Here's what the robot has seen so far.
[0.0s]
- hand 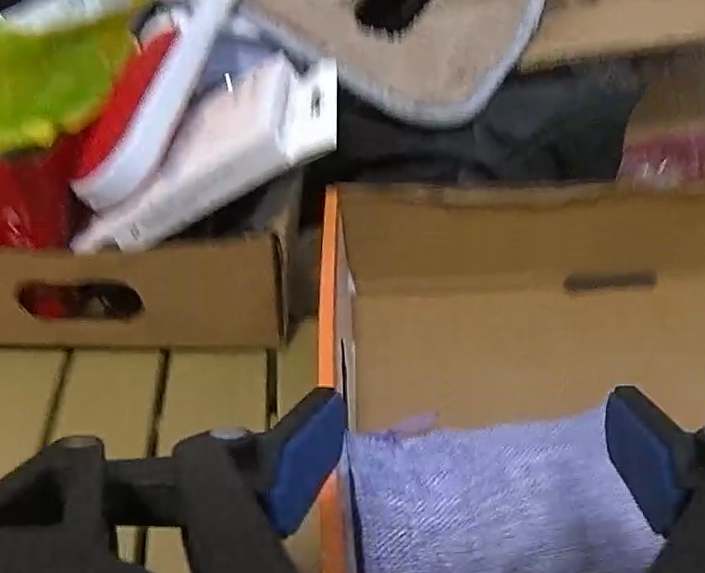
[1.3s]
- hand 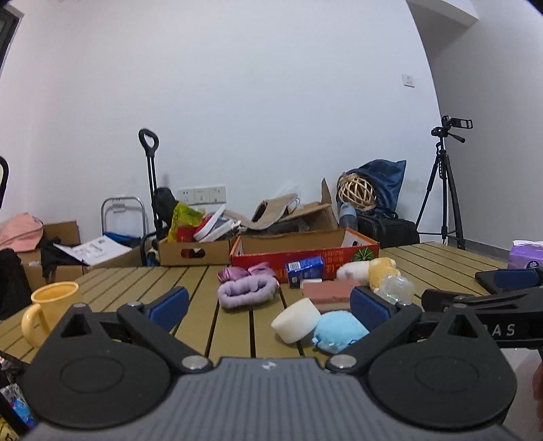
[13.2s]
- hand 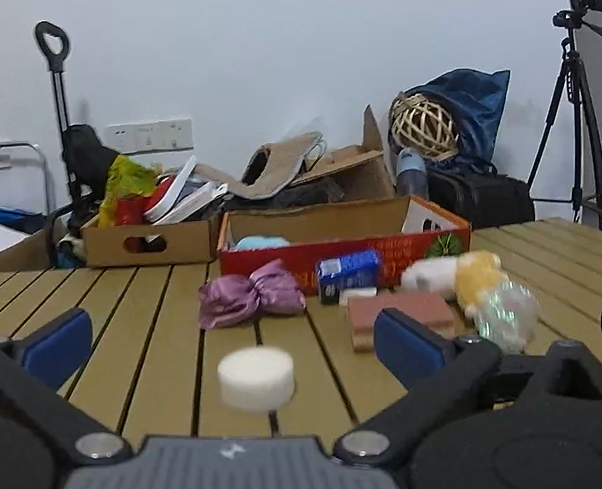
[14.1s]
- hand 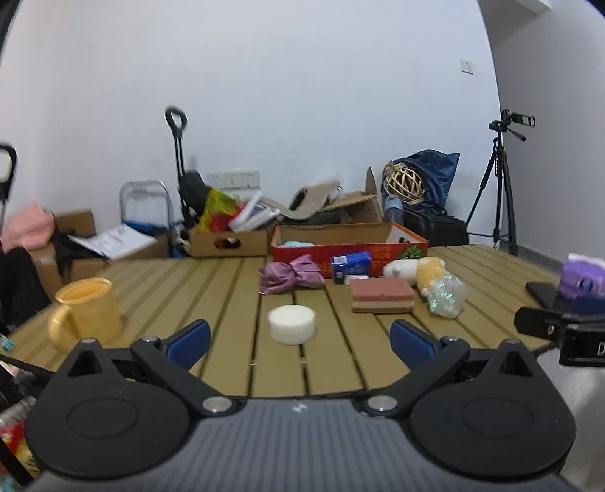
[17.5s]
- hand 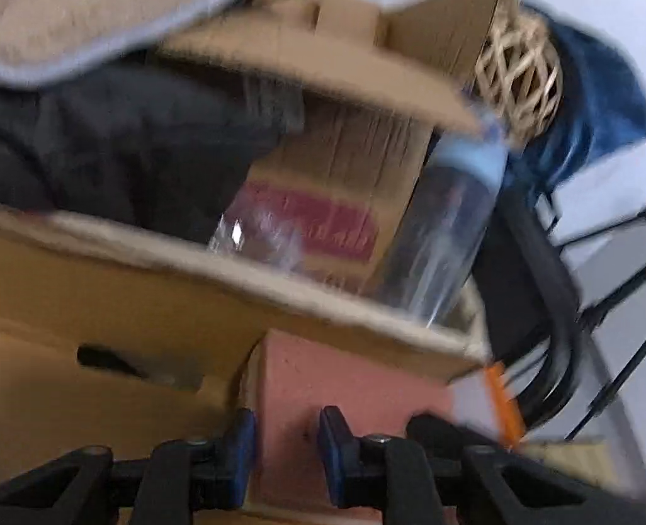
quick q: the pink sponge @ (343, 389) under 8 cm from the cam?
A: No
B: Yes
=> A
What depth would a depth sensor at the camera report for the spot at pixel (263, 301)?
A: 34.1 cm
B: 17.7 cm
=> B
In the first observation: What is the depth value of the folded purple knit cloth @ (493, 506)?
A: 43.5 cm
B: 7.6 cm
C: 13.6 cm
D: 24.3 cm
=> D
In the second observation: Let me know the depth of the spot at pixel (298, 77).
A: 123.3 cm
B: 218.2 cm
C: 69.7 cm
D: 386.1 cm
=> A
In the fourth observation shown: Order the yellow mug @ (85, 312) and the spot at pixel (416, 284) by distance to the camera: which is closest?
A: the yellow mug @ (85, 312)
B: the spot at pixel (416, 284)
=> A
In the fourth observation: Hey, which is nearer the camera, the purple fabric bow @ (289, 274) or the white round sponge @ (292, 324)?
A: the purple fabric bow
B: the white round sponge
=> B
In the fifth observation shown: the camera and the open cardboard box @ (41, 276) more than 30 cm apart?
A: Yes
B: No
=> B
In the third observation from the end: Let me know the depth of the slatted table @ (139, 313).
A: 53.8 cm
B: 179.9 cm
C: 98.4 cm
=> A
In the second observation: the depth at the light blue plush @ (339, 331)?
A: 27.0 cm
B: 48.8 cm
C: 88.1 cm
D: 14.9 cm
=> A
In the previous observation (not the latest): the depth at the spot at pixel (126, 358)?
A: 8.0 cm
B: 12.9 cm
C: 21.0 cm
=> A
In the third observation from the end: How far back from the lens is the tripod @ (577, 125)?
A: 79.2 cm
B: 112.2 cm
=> B
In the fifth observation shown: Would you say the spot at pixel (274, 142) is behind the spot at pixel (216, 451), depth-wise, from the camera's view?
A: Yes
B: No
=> A
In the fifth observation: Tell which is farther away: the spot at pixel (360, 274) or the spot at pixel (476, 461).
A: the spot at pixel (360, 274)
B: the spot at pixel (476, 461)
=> A
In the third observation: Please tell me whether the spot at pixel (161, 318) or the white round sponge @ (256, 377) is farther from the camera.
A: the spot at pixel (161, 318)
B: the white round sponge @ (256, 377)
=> A
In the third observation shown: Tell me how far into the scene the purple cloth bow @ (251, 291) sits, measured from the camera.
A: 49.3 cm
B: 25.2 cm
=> A
